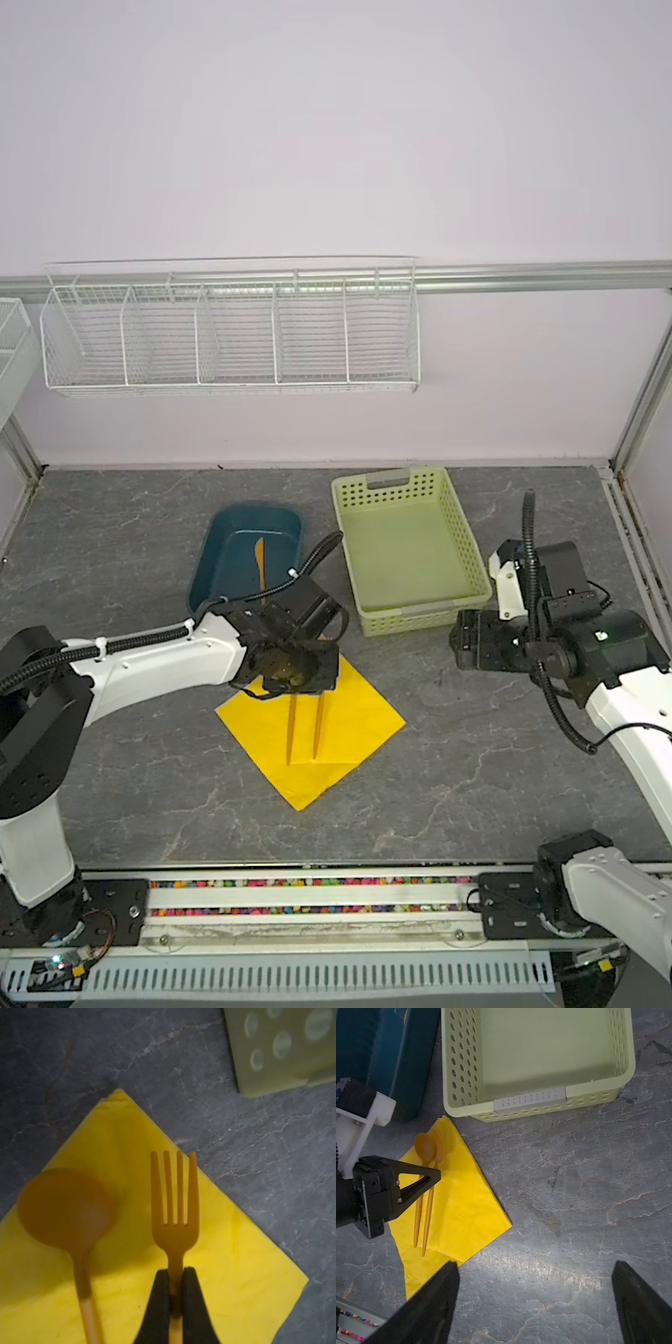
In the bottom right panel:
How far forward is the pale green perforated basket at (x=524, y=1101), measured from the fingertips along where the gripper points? 0.150 m
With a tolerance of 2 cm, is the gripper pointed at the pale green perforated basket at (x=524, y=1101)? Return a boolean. false
